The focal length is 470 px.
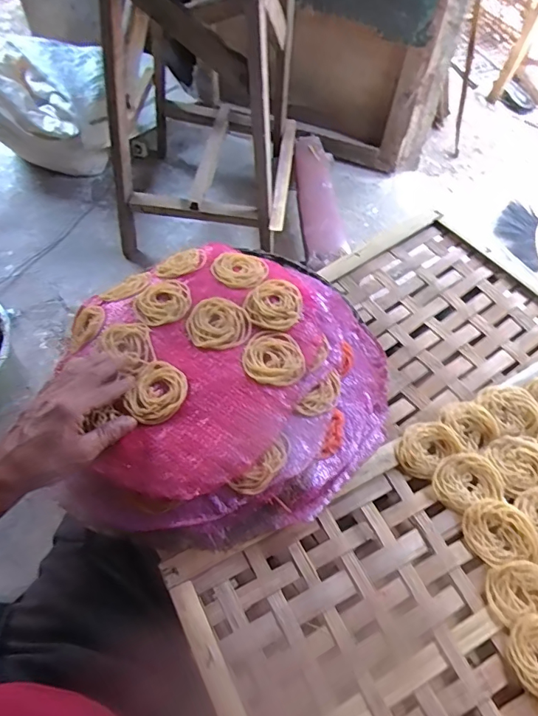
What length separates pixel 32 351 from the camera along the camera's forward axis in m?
1.466

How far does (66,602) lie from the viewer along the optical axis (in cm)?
52.8

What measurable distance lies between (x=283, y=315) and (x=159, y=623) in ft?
1.272

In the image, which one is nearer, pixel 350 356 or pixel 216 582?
pixel 216 582

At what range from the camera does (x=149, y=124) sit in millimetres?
1888

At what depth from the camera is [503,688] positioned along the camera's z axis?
423 millimetres

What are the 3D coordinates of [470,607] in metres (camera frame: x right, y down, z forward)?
(0.196, 0.244, 0.454)

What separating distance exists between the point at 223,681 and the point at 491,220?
1.713 metres

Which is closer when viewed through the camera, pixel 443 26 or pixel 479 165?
pixel 443 26

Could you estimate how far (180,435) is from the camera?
1.605 feet

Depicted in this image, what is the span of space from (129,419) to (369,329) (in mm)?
336

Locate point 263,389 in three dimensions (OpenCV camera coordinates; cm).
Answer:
(-0.6, 3.5, 51.7)

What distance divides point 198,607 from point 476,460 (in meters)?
0.331

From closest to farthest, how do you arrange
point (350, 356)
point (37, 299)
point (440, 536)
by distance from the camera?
point (440, 536)
point (350, 356)
point (37, 299)

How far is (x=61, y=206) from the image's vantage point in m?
1.833

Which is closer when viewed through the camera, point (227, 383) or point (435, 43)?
point (227, 383)

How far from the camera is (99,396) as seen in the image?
0.473 m

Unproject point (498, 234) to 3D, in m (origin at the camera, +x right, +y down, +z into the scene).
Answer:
(0.803, -0.433, 1.659)

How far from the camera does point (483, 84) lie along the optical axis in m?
2.180

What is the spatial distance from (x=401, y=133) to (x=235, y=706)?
5.673ft

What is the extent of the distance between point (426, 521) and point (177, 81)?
197.2 centimetres

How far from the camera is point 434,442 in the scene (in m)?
0.527

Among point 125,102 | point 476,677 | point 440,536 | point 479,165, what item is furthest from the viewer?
point 479,165
